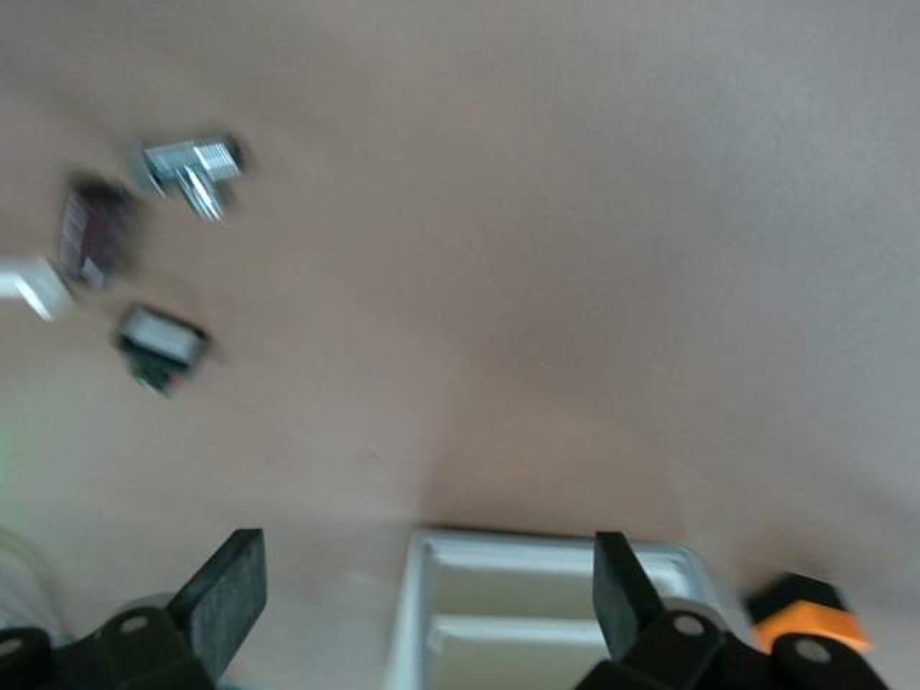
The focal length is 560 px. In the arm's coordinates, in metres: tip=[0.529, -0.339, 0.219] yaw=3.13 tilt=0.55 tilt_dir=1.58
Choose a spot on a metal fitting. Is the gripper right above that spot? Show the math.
Metal fitting: pixel (191, 164)
Going straight down, the gripper lands at: (438, 233)
Error right in the picture ≈ -0.132 m
Error up in the picture ≈ 0.052 m
Picture right, in the arm's axes = (cos(yaw), sin(yaw)) = (cos(3.13), sin(3.13)) = (-1.000, 0.012)
Picture up, in the arm's axes = (-sin(yaw), cos(yaw)) = (-0.012, -1.000)
Move = error right × picture right + error up × picture up = -0.132 × (-1.000, 0.012) + 0.052 × (-0.012, -1.000) = (0.131, -0.054) m
Goal = tip + move = (0.529, -0.339) + (0.131, -0.054) = (0.660, -0.393) m
Distance to move = √(0.131² + (-0.054)²) = 0.142 m
Lined up (within 0.02 m)? 0.142 ≥ 0.02, so no
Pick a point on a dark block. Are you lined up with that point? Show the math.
Dark block: pixel (94, 232)
Going straight down, the gripper lands at: (438, 233)
Error right in the picture ≈ -0.197 m
Error up in the picture ≈ 0.017 m
Picture right, in the arm's axes = (cos(yaw), sin(yaw)) = (cos(3.13), sin(3.13)) = (-1.000, 0.012)
Picture up, in the arm's axes = (-sin(yaw), cos(yaw)) = (-0.012, -1.000)
Move = error right × picture right + error up × picture up = -0.197 × (-1.000, 0.012) + 0.017 × (-0.012, -1.000) = (0.197, -0.019) m
Goal = tip + move = (0.529, -0.339) + (0.197, -0.019) = (0.726, -0.358) m
Distance to move = √(0.197² + (-0.019)²) = 0.198 m
Lined up (within 0.02 m)? 0.198 ≥ 0.02, so no
